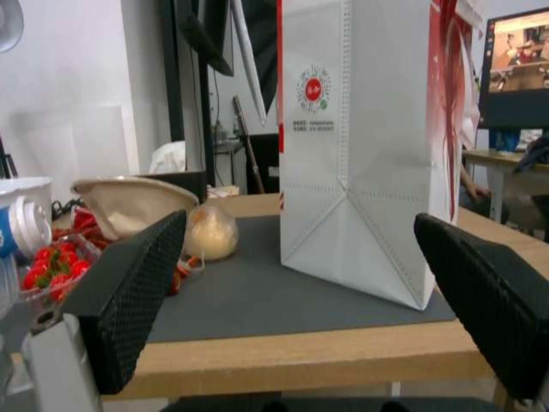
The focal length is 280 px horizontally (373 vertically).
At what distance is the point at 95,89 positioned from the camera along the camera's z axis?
2.628 feet

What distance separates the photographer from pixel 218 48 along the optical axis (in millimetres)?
1220

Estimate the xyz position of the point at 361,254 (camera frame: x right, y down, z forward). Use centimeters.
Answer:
(10.1, 4.3, 33.1)

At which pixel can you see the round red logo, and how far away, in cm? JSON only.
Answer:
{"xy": [313, 90], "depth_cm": 33.9}

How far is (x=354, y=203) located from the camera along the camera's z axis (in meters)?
0.32

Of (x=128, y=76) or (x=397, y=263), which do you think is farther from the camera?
(x=128, y=76)

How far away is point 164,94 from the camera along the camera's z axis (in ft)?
3.28

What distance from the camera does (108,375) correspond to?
72 mm

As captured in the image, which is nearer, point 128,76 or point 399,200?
point 399,200

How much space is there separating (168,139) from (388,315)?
3.102ft

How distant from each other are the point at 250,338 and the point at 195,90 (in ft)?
4.02

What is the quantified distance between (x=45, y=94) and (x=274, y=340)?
0.93 m

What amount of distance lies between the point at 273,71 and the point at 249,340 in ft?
4.13

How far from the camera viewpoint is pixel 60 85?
80.2 centimetres

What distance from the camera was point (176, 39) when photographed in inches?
39.09

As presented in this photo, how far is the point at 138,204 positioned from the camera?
1.430 feet

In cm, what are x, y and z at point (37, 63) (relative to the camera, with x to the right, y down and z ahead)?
(-68.9, -30.9, 79.2)

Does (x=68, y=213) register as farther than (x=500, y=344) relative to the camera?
Yes
